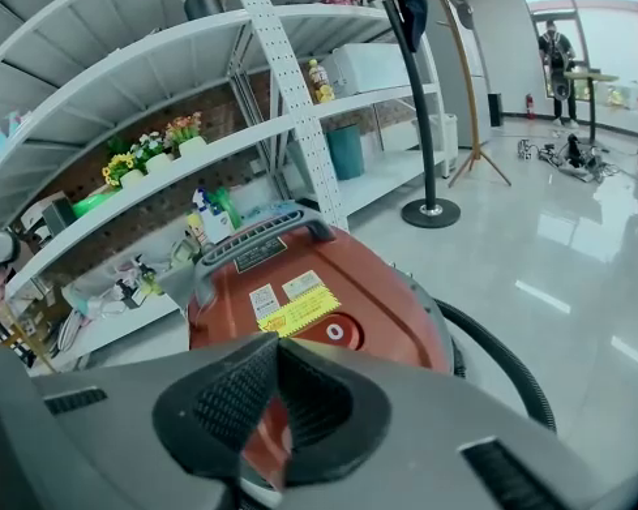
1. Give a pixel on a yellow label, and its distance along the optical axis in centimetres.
column 299, row 315, 15 cm
